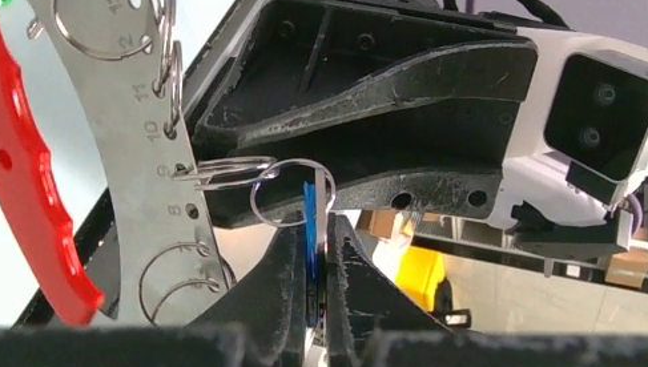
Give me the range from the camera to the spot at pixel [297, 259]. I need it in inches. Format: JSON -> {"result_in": 4.1}
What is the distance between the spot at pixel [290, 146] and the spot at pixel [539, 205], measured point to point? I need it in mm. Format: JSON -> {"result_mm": 317}
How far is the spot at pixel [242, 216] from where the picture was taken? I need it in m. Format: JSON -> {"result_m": 0.176}
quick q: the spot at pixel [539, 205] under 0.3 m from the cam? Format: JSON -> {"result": false}
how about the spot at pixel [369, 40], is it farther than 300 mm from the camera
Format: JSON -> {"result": false}
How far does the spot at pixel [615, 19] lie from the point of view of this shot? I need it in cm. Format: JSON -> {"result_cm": 70.1}
